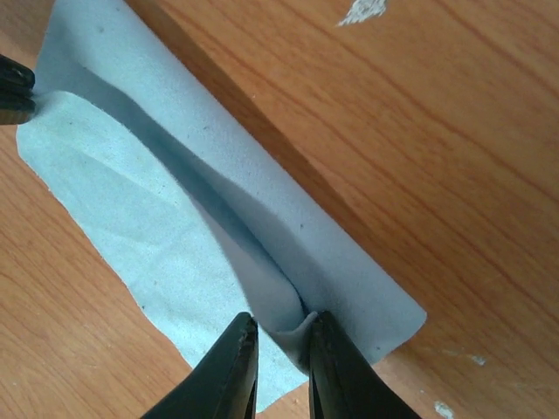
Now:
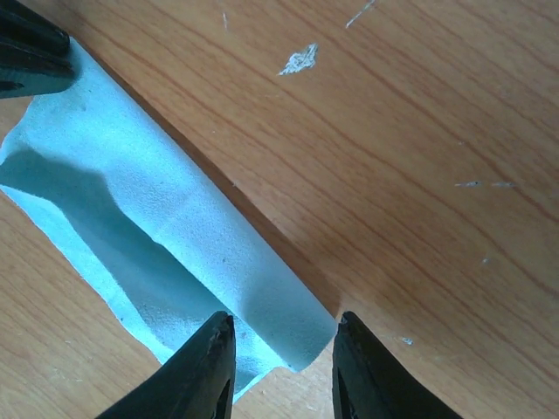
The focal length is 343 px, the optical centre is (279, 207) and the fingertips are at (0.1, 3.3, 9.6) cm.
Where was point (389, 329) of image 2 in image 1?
[457, 344]
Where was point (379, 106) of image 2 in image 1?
[468, 65]
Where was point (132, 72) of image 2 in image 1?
[161, 25]
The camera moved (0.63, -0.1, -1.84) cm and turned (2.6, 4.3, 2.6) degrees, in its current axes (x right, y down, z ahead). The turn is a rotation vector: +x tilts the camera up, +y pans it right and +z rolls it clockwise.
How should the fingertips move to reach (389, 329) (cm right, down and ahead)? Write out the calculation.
In image 1: (457, 344)
Lens distortion: small
Corrected for the turn = (457, 344) rotated by (-2.6, -4.3, -2.6) degrees = (435, 349)
Disparity in x = 435 − 389 = 46 px
Pixels from centre = 435 − 279 = 156 px
Depth = (focal length × move right − pixels from centre × move ahead) ÷ disparity = (343 × 0.63 − 156 × (-1.84)) ÷ 46 = (216.09 − (-287.04)) ÷ 46 = 503.13 ÷ 46 = 10.9 cm
Right of the camera = (x − centre x) × depth ÷ focal length = (389 − 279) × 10.9 ÷ 343 = 3.5 cm
Down from the camera = (y − centre y) × depth ÷ focal length = (329 − 207) × 10.9 ÷ 343 = 3.9 cm
From the fingertips = (right, down, depth) − fingertips = (3.5, 3.9, 10.9) − (0.1, 3.3, 9.6) = (3.4, 0.6, 1.3) cm
Is that point where the fingertips would close? maybe
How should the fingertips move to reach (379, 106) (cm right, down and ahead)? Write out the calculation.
In image 1: (468, 65)
Lens distortion: small
Corrected for the turn = (468, 65) rotated by (-2.6, -4.3, -2.6) degrees = (427, 80)
Disparity in x = 427 − 379 = 48 px
Pixels from centre = 427 − 279 = 148 px
Depth = (focal length × move right − pixels from centre × move ahead) ÷ disparity = (343 × 0.63 − 148 × (-1.84)) ÷ 48 = (216.09 − (-272.32)) ÷ 48 = 488.41 ÷ 48 = 10.2 cm
Right of the camera = (x − centre x) × depth ÷ focal length = (379 − 279) × 10.2 ÷ 343 = 3.0 cm
Down from the camera = (y − centre y) × depth ÷ focal length = (106 − 207) × 10.2 ÷ 343 = -3.0 cm
From the fingertips = (right, down, depth) − fingertips = (3.0, -3.0, 10.2) − (0.1, 3.3, 9.6) = (2.9, -6.3, 0.6) cm
Is that point where the fingertips would close? no
